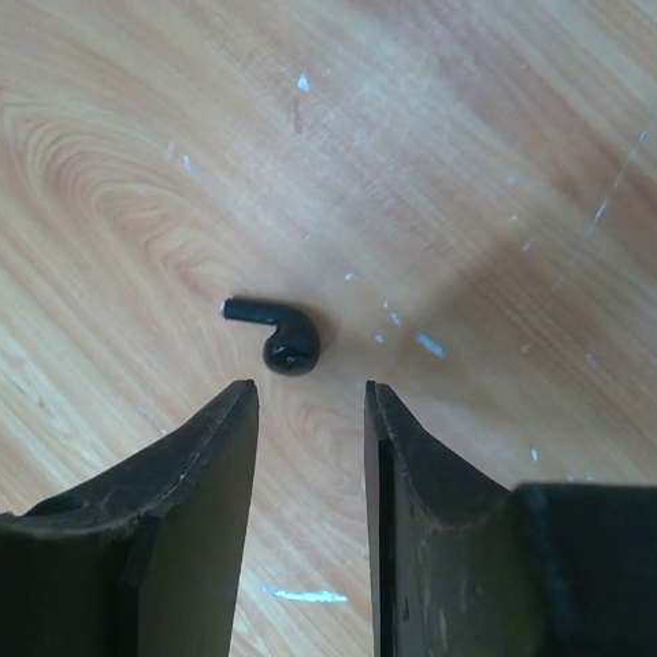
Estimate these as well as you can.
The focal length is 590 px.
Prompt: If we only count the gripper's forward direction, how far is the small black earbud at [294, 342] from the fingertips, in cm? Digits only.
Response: 1.5

